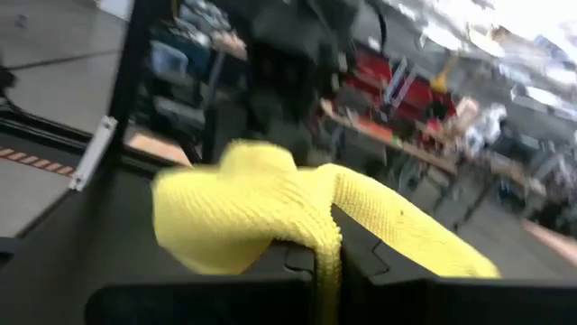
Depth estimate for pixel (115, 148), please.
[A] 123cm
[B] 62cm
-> [B]
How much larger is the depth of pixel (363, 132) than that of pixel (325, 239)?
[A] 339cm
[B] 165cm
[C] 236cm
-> [A]
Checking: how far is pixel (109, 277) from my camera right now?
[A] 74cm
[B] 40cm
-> [B]
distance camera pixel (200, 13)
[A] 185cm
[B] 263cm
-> [B]
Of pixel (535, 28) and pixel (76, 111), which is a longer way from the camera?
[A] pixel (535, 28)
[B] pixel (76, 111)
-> [A]
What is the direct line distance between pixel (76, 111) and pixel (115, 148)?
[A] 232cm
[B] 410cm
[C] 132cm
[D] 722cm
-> [A]
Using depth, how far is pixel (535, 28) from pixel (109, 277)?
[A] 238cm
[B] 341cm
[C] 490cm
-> [C]
